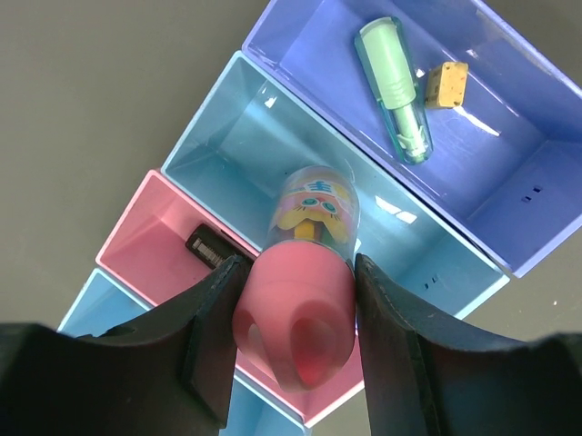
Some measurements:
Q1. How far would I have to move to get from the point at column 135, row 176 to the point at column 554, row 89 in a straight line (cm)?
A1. 26.0 cm

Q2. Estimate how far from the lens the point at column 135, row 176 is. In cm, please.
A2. 26.6 cm

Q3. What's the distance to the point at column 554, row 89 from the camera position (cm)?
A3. 15.3 cm

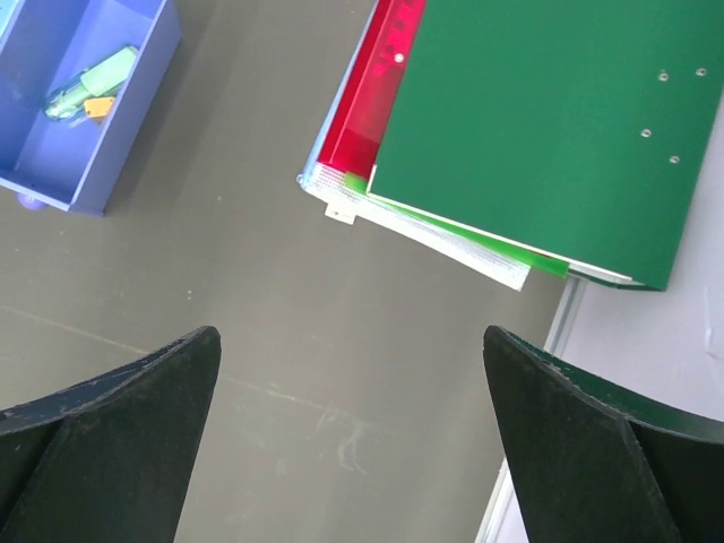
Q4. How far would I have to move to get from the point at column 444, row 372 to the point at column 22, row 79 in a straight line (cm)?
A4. 41.2 cm

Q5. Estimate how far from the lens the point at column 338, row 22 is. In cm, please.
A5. 39.2 cm

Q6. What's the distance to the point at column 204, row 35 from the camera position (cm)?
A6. 36.9 cm

